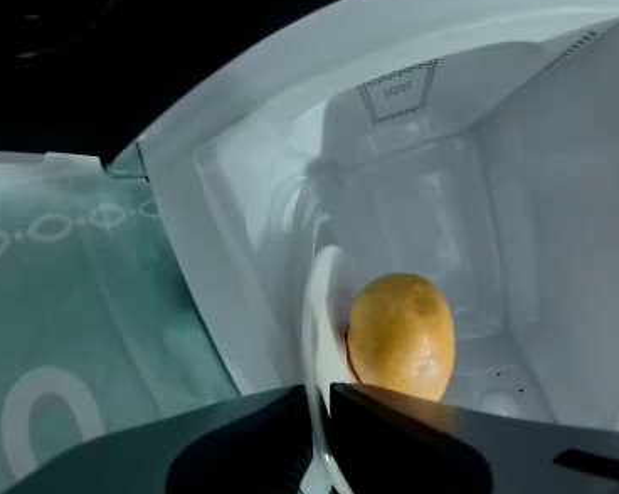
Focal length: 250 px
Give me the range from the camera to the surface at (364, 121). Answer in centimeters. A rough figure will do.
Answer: The depth is 23 centimeters.
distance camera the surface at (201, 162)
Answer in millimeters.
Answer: 96 millimeters, roughly.
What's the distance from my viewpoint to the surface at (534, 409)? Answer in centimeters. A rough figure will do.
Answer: Around 17 centimeters.
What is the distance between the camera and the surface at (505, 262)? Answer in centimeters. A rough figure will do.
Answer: The surface at (505, 262) sits about 27 centimeters away.
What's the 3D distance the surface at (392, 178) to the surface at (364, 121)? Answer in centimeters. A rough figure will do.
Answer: Straight line: 11 centimeters.
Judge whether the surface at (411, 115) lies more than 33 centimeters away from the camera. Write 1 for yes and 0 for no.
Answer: 0
